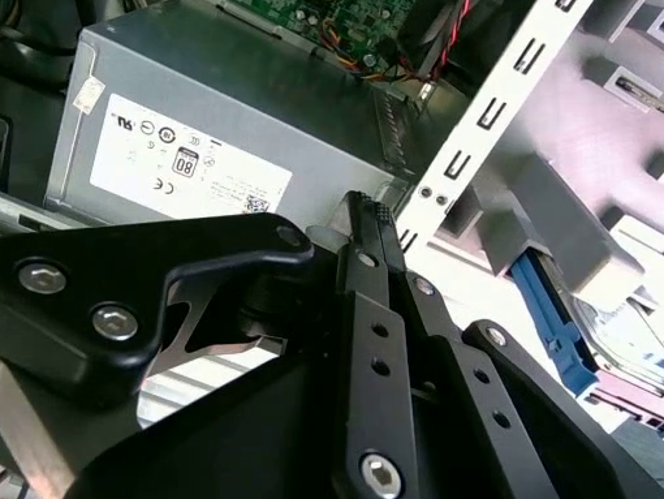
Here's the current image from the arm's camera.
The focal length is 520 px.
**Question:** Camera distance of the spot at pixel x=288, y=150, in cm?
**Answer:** 20.9 cm

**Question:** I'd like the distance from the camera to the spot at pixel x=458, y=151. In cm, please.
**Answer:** 19.2 cm

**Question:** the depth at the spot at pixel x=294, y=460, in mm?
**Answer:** 69 mm

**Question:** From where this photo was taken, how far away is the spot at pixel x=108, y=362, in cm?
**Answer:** 6.7 cm

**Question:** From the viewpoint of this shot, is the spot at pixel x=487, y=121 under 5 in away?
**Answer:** no

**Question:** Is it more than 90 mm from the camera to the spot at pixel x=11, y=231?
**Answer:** yes

